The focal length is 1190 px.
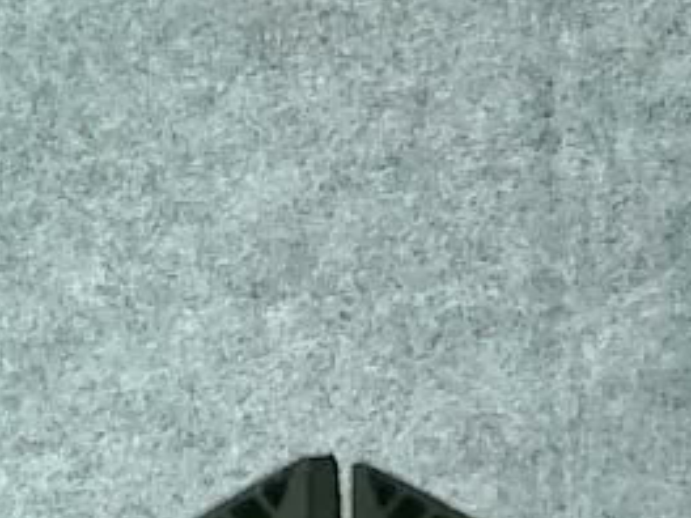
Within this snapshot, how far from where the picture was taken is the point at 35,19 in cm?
24.7

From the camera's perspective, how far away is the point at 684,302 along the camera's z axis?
0.707 ft

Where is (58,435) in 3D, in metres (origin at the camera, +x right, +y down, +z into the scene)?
(-0.058, 0.036, 0.246)

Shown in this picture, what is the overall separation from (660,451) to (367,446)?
5.5 cm

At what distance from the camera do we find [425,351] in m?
0.227

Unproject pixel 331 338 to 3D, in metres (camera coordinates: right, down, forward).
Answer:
(-0.003, 0.016, 0.232)

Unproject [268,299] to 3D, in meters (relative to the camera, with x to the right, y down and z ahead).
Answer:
(-0.015, 0.008, 0.235)

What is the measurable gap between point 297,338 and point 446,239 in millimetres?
35

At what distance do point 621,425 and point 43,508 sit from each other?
0.118 m

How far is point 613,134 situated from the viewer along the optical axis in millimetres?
219

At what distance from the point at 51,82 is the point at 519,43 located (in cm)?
9.6

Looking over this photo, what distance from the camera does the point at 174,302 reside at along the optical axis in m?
0.240

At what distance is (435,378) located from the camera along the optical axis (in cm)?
22.6

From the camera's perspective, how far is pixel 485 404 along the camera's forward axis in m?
0.224

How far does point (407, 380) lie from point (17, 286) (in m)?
0.084

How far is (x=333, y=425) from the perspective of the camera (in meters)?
0.232

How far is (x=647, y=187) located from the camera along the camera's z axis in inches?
8.55

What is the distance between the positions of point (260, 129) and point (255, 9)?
0.024m
